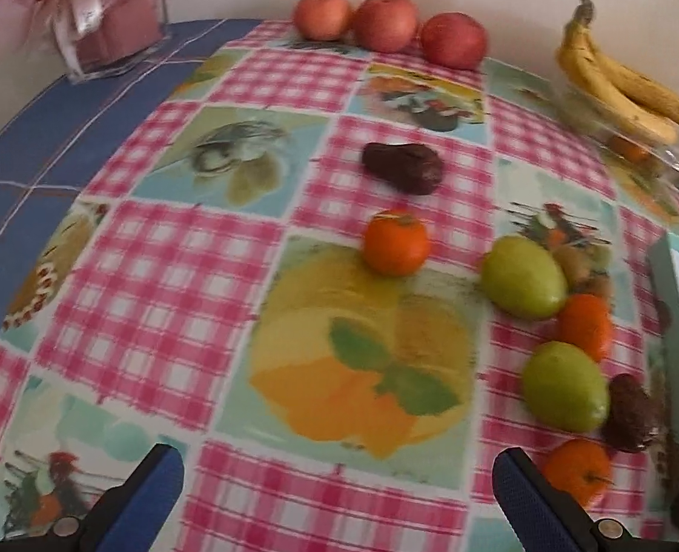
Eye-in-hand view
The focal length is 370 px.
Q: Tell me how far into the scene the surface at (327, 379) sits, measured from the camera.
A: ~16.8 cm.
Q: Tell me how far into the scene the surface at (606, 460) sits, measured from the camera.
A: ~12.4 cm.
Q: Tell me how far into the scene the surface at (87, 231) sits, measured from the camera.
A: ~21.2 cm.
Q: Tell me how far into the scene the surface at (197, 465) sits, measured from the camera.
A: ~14.0 cm.
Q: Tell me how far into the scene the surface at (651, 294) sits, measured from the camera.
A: ~21.6 cm.
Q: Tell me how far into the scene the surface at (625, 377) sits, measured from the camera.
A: ~15.7 cm.
